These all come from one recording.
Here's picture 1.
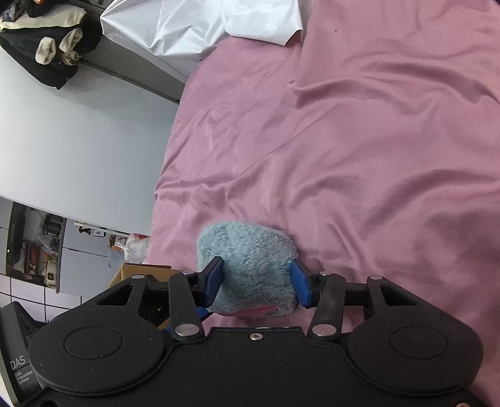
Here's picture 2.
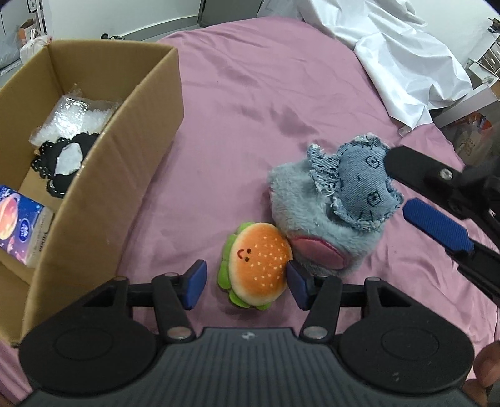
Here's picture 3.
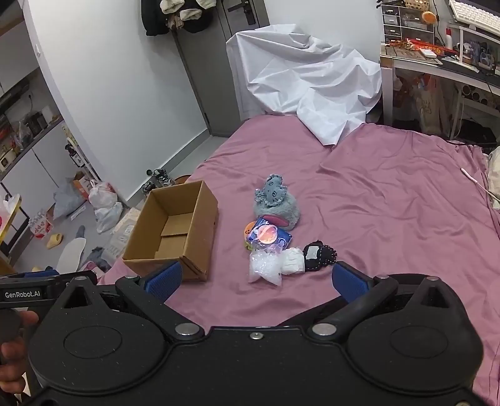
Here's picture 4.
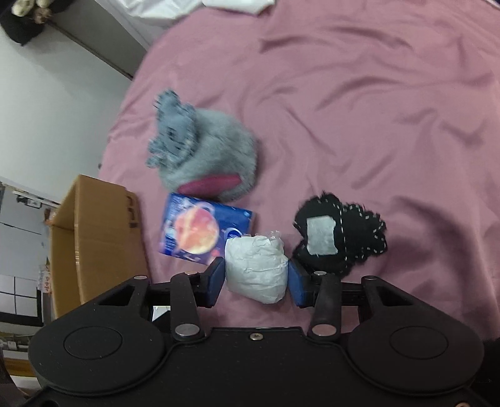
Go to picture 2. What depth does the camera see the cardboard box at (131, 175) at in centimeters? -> 12.5
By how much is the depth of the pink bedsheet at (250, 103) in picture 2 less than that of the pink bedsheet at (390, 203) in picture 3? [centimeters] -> 18.1
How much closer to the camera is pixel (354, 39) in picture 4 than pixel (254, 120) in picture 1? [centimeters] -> 7.3
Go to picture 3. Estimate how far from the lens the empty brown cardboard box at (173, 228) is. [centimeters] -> 52.4
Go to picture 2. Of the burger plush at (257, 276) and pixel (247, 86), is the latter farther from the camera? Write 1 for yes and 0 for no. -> 1
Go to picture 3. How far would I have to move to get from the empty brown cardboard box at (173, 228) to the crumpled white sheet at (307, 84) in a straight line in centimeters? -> 69.6
